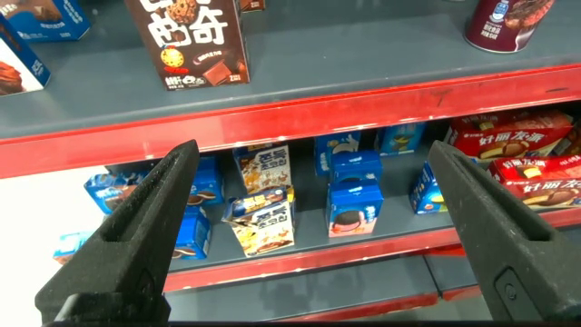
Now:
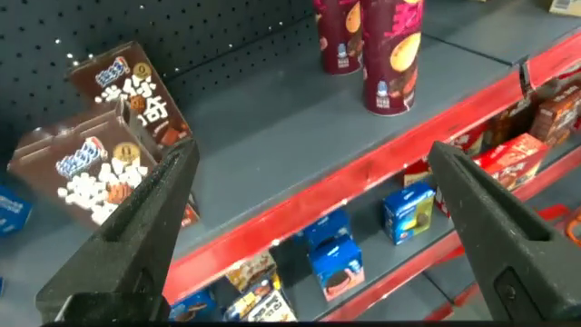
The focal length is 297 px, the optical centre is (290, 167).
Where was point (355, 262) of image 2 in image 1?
[372, 208]
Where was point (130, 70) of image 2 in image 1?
out of view
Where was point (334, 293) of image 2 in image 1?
[338, 232]
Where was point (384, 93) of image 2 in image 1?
[500, 17]
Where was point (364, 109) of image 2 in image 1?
[461, 37]
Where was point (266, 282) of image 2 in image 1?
[280, 191]
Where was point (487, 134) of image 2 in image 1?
[564, 142]
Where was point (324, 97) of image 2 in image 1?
[419, 14]
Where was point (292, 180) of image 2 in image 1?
[358, 77]
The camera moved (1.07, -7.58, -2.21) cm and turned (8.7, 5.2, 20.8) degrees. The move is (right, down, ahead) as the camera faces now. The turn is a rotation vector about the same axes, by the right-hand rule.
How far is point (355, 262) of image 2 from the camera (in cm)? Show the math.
Same point in image 1: (372, 208)
Lens distortion: small
With the camera's turn undone = (372, 208) rotated by (-8.7, -5.2, -20.8) degrees = (363, 225)
Parallax in y = 225 - 262 = -37 px
Pixels from centre = 225 - 167 = 58 px
Depth = (focal length × move down - pixels from centre × move ahead) / parallax = (297 × (-7.58) - 58 × (-2.21)) / (-37) = (-2251.26 - (-128.18)) / (-37) = -2123.08 / (-37) = 57.4 cm
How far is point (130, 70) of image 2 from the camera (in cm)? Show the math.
Same point in image 1: out of view, so can't triangulate
Depth by eye ≈ 35.8 cm
